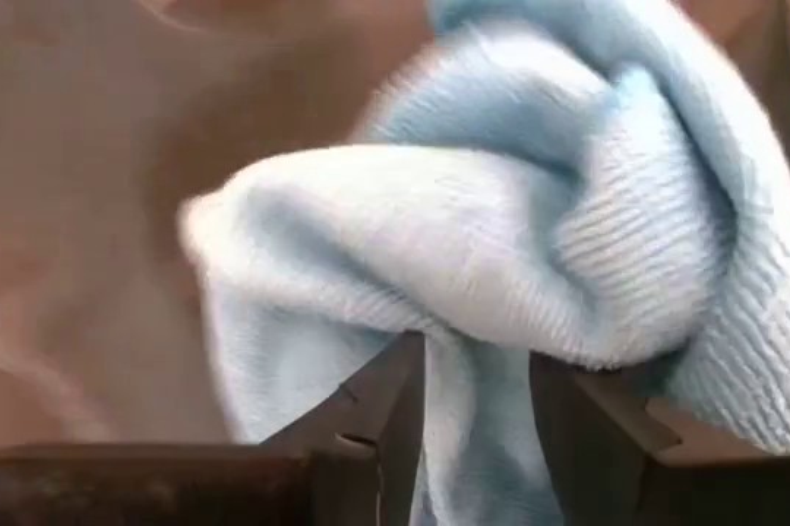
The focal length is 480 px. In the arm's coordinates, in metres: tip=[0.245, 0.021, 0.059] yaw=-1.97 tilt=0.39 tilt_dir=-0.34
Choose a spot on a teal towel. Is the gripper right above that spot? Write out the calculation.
Teal towel: at (553, 219)
Where the gripper would land: (482, 346)
Offset right in the image ≈ 0.011 m
Offset up in the image ≈ 0.026 m
Image right, in the arm's axes = (cos(yaw), sin(yaw)) = (cos(-1.97), sin(-1.97)) = (-0.389, -0.921)
Image up, in the arm's axes = (-sin(yaw), cos(yaw)) = (0.921, -0.389)
Move = offset right × image right + offset up × image up = 0.011 × (-0.389, -0.921) + 0.026 × (0.921, -0.389) = (0.020, -0.020) m
New position = tip + move = (0.245, 0.021) + (0.020, -0.020) = (0.265, 0.001) m
Length of the move = √(0.020² + (-0.020)²) = 0.028 m
Lined up (within 0.02 m)? 0.028 ≥ 0.02, so no
